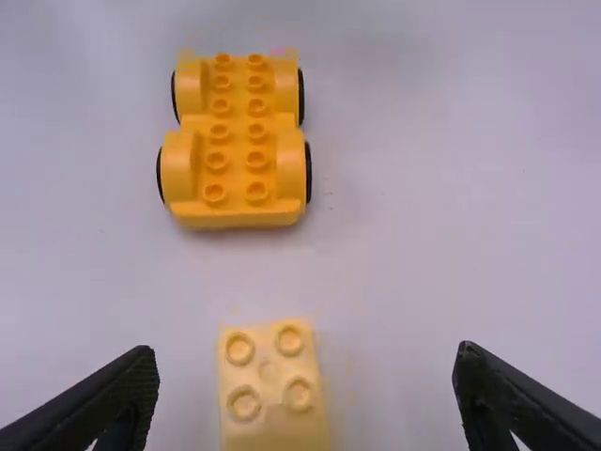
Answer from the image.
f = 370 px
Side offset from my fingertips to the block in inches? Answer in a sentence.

The off-center distance of the block from the gripper centerline is 0.4 in left.

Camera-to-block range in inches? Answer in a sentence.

The estimated depth of the block from the camera is 4.4 in.

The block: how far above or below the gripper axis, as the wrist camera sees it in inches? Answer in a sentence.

According to the wrist camera, the block sits relative to the claw's center line at 0.8 in down.

